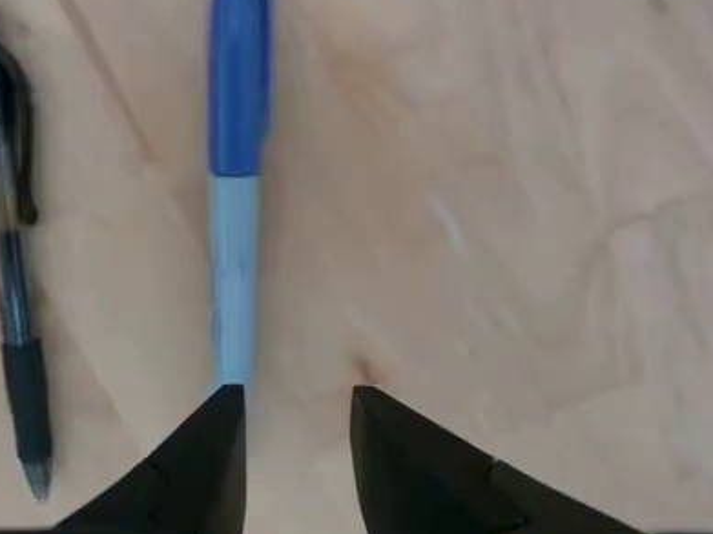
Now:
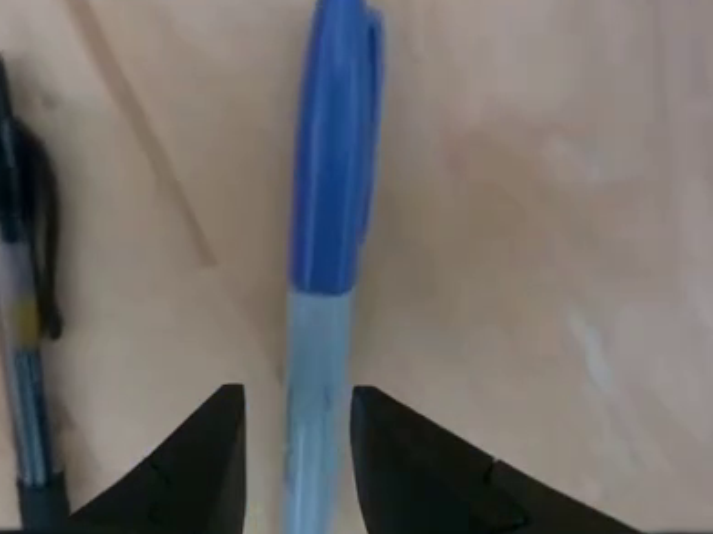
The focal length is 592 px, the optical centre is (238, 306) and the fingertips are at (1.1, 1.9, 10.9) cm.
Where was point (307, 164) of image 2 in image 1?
[217, 69]
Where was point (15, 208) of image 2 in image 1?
out of view
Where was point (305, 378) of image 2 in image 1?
[220, 244]
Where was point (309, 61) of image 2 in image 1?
out of view
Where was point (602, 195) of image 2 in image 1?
[446, 100]
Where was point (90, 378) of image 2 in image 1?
[59, 258]
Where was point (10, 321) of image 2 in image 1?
out of view
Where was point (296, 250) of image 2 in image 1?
[212, 142]
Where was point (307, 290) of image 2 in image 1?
[222, 175]
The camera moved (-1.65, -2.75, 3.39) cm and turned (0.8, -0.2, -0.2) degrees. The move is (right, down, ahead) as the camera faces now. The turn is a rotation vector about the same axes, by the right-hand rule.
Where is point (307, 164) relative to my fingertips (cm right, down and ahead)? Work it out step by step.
In image 1: (217, 69)
Lens distortion: small
Without the rotation = (217, 69) rotated by (-0.8, 0.2, 0.2) degrees = (220, 78)
Disparity in x = 220 - 307 = -87 px
Pixels from centre = 220 - 238 = -18 px
Depth = (focal length * move right - pixels from centre * move ahead) / disparity = (592 * (-1.65) - (-18) * 3.39) / (-87) = (-976.8 - (-61.02)) / (-87) = -915.78 / (-87) = 10.5 cm
Right of the camera = (x - centre x) * depth / focal length = (307 - 238) * 10.5 / 592 = 1.2 cm
Down from the camera = (y - centre y) * depth / focal length = (164 - 306) * 10.5 / 592 = -2.5 cm
From the fingertips = (right, down, depth) - fingertips = (1.2, -2.5, 10.5) - (1.1, 1.9, 10.9) = (0.1, -4.4, -0.4) cm
Between the fingers? no
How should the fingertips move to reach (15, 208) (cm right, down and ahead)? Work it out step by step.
In image 1: out of view, so can't triangulate
Depth ~ 11.3 cm
Right of the camera = (x - centre x) * depth / focal length = (15 - 238) * 11.3 / 592 = -4.3 cm
Down from the camera = (y - centre y) * depth / focal length = (208 - 306) * 11.3 / 592 = -1.9 cm
From the fingertips = (right, down, depth) - fingertips = (-4.3, -1.9, 11.3) - (1.1, 1.9, 10.9) = (-5.4, -3.8, 0.4) cm
Between the fingers? no
